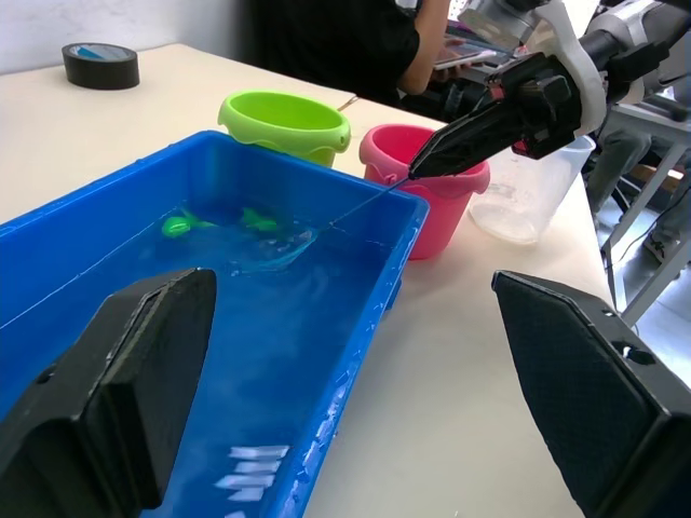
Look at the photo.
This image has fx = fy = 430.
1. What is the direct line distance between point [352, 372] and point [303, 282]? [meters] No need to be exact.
0.14 meters.
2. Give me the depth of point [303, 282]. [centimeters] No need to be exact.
31 centimeters.
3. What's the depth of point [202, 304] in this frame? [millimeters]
92 millimeters.
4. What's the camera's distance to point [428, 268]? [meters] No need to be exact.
0.36 meters.
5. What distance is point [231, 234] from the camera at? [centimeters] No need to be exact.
34 centimeters.
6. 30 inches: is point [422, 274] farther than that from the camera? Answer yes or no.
No.
